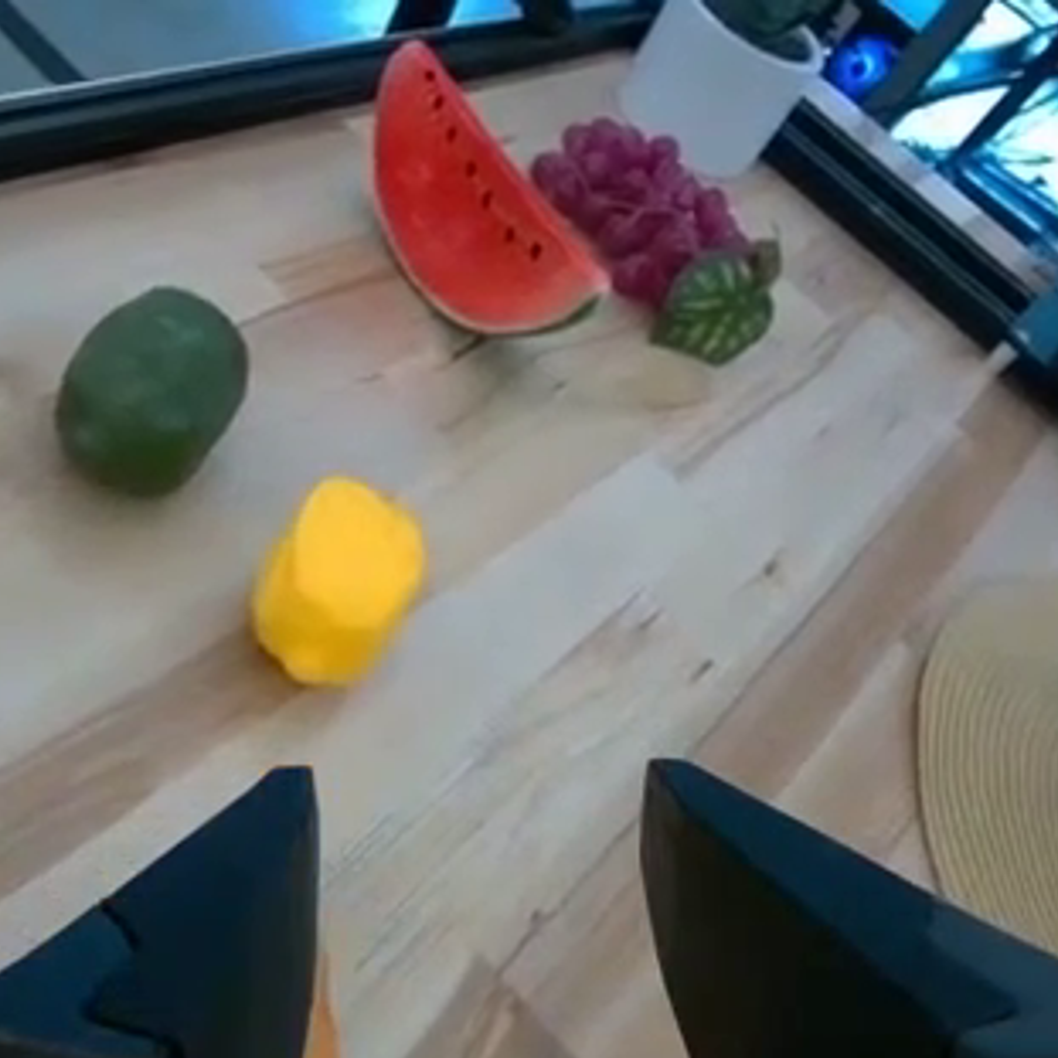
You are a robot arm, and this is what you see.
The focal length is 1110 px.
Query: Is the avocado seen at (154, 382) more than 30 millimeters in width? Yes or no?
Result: Yes.
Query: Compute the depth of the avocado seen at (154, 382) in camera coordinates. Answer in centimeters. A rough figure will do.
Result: 33 centimeters.
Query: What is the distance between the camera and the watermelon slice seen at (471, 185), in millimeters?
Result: 445 millimeters.
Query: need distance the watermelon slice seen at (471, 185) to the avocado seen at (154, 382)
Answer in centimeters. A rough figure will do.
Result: 19 centimeters.
